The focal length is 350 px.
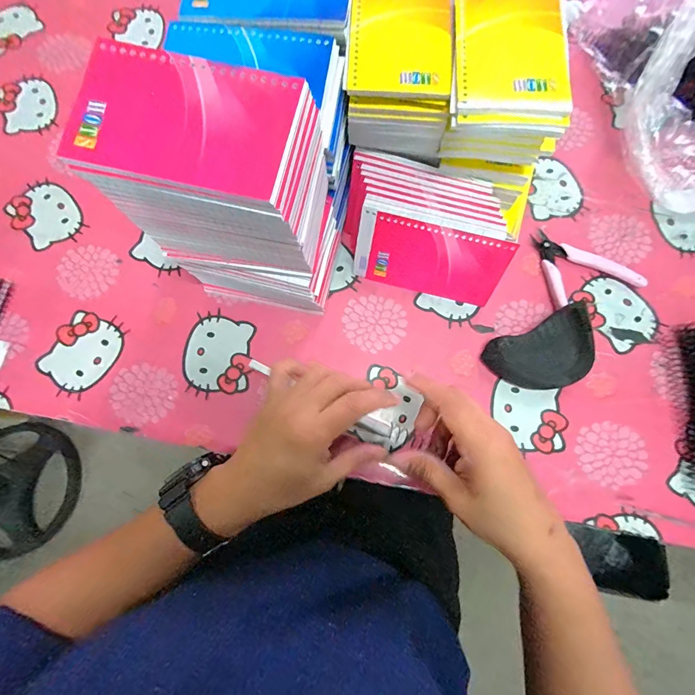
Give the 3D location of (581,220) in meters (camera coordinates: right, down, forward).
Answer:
(0.263, -0.143, 0.390)

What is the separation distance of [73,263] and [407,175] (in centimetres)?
37.1

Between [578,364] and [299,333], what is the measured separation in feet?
0.921

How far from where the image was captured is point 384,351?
0.362 meters

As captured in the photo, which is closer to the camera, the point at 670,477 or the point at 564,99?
the point at 564,99

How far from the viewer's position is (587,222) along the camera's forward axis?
15.33 inches

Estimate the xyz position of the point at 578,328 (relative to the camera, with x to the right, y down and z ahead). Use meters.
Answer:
(0.225, -0.019, 0.337)

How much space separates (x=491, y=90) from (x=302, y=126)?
14.7cm

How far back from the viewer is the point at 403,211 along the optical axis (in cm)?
31.7

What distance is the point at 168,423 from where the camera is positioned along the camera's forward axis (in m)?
0.349

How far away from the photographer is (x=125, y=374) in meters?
0.358

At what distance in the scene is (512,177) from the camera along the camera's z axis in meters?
0.316

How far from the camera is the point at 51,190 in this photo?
39.9 centimetres

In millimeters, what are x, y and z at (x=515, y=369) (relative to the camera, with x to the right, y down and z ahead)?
(170, 22, 352)

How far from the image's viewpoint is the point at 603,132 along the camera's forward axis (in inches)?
16.31

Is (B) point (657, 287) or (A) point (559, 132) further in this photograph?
(B) point (657, 287)

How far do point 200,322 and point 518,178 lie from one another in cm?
34.1

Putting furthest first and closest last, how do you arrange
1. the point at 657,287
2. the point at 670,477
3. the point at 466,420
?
the point at 657,287 > the point at 670,477 > the point at 466,420

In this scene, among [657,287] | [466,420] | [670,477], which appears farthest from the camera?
[657,287]

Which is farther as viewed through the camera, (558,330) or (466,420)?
(558,330)

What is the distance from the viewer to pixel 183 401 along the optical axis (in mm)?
351

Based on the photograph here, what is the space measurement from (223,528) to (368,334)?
216mm

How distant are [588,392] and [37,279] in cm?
59.6
